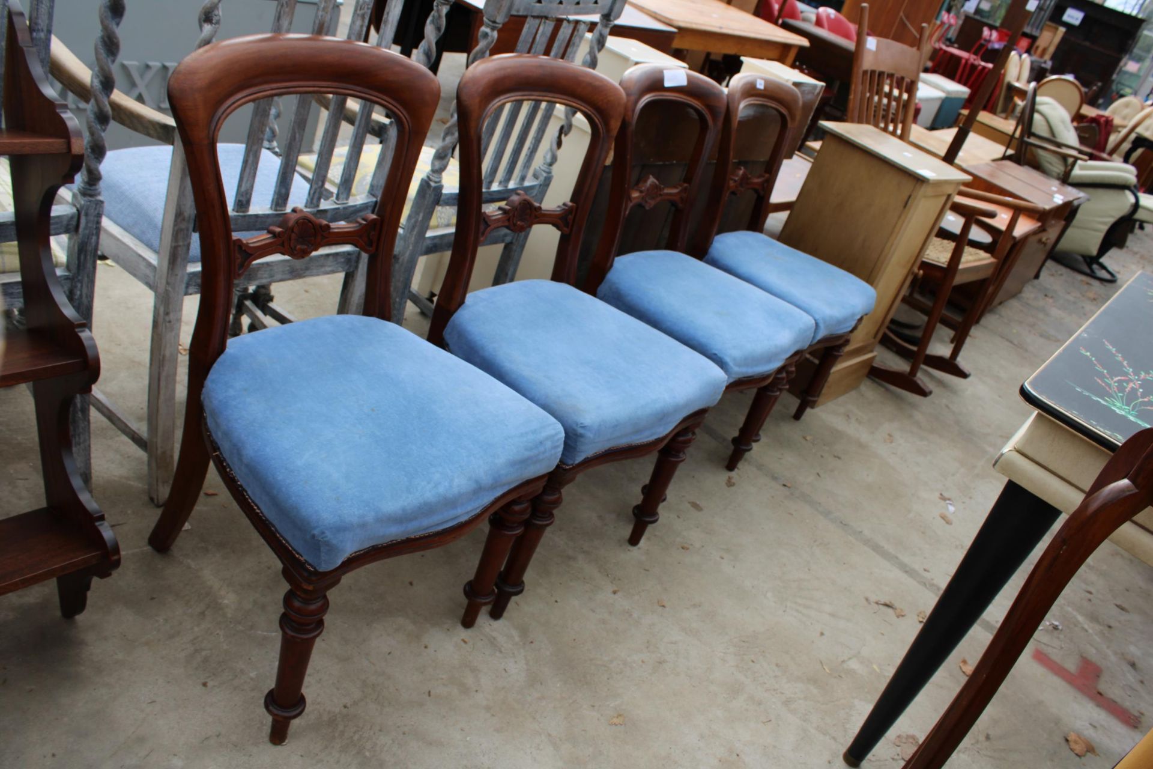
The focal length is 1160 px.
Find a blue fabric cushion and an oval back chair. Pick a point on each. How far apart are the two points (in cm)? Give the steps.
Blue fabric cushion: at (368, 432), depth ≈ 156.1 cm
Oval back chair: at (333, 375), depth ≈ 164.9 cm
Offset across the image ≈ 10.2 cm
Depth offset = 164.9 − 156.1 = 8.8 cm
Straight-line distance = √(offset across the image² + depth offset²) = √(10.2² + 8.8²) = 13.5 cm
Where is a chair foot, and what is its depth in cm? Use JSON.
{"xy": [294, 656], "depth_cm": 160.1}
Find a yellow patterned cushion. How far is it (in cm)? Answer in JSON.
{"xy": [367, 176], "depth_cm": 228.4}
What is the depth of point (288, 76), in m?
1.597
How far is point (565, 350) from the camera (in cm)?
195.5
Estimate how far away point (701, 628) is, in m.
2.215
